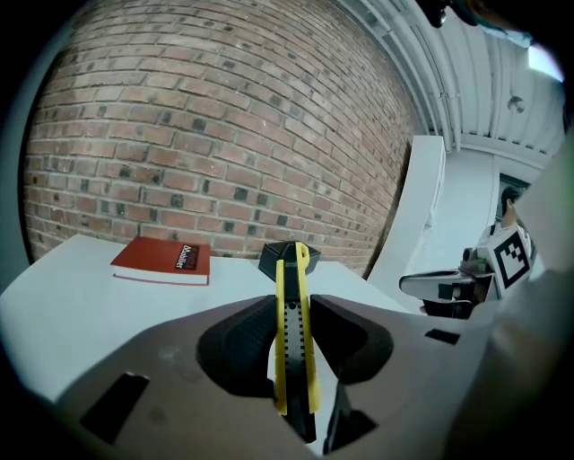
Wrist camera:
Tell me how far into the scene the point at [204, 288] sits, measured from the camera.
Estimated at 27.9 centimeters.
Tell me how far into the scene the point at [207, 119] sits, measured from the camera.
Estimated at 28.9 centimeters.
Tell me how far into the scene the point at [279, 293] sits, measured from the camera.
Estimated at 10.9 centimeters.
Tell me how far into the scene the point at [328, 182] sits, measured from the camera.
Estimated at 57.1 centimeters.
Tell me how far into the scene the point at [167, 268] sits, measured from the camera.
Estimated at 24.4 centimeters.
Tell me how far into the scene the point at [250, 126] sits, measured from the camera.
Estimated at 35.3 centimeters.
